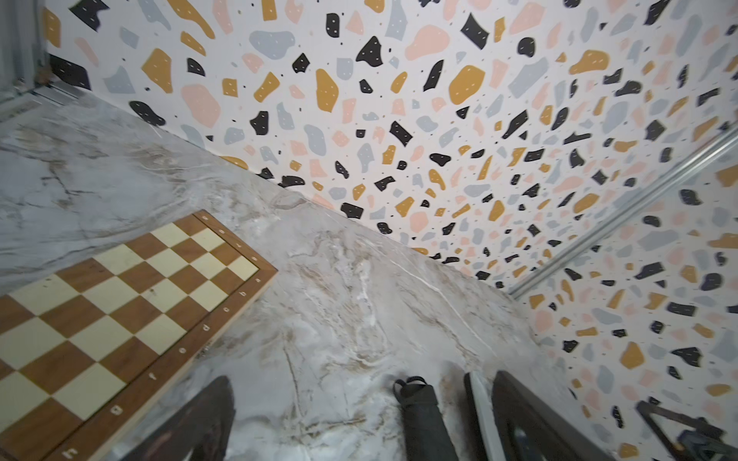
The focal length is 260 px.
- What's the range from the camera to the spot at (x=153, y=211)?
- 12.6in
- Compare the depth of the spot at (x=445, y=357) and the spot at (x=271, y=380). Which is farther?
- the spot at (x=445, y=357)
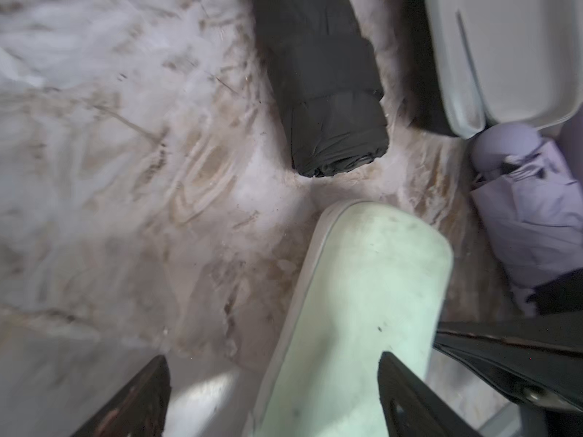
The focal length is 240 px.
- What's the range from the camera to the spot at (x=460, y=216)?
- 8.8in
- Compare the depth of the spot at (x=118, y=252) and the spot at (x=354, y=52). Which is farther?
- the spot at (x=354, y=52)
